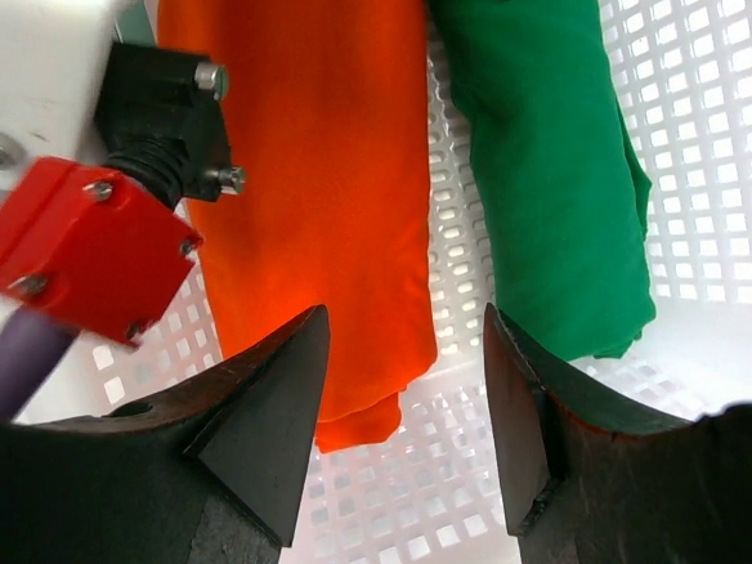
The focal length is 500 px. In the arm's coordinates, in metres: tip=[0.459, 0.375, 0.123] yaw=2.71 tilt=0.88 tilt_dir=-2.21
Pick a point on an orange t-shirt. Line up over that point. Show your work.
Orange t-shirt: pixel (316, 32)
Where the gripper would land: (376, 316)
Offset right in the picture ~ -0.022 m
Offset up in the picture ~ 0.099 m
Picture right, in the arm's axes = (cos(yaw), sin(yaw)) = (cos(2.71), sin(2.71)) = (-0.908, 0.418)
Picture up, in the arm's axes = (-sin(yaw), cos(yaw)) = (-0.418, -0.908)
Move = offset right * picture right + offset up * picture up = -0.022 * (-0.908, 0.418) + 0.099 * (-0.418, -0.908) = (-0.021, -0.099) m
Target = tip + move = (0.459, 0.375) + (-0.021, -0.099) = (0.438, 0.276) m
Distance to move = sqrt((-0.021)**2 + (-0.099)**2) = 0.101 m
Already lined up (within 0.02 m)? 0.101 >= 0.02, so no
